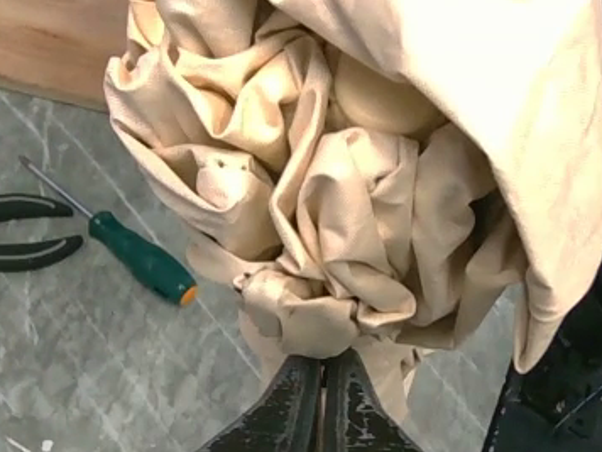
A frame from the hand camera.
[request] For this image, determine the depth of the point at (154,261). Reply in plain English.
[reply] Roughly 51.0 cm.
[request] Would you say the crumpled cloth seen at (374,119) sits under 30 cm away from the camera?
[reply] Yes.
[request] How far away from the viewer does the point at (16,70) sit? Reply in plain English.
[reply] That's 57.8 cm.
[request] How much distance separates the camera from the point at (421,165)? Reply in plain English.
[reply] Somewhere near 11.7 cm.
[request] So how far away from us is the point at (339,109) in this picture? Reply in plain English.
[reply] Maybe 12.1 cm.
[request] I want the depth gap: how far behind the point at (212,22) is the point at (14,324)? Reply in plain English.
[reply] Something like 34.4 cm.
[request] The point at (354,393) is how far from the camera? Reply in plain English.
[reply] 11.0 cm.
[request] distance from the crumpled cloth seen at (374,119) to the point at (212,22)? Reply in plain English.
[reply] The distance is about 3.1 cm.
